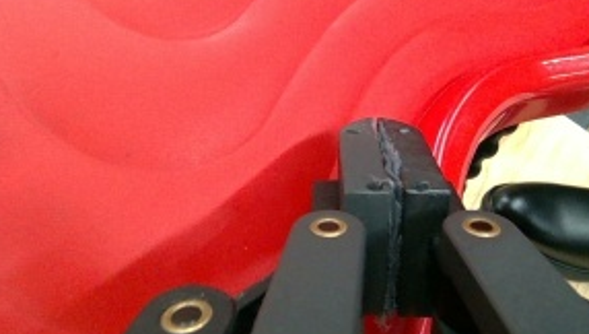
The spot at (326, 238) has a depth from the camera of 7.3cm.
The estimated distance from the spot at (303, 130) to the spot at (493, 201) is 36.7cm.
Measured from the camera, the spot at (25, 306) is 9.7cm away.
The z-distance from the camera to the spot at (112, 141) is 10.1cm.
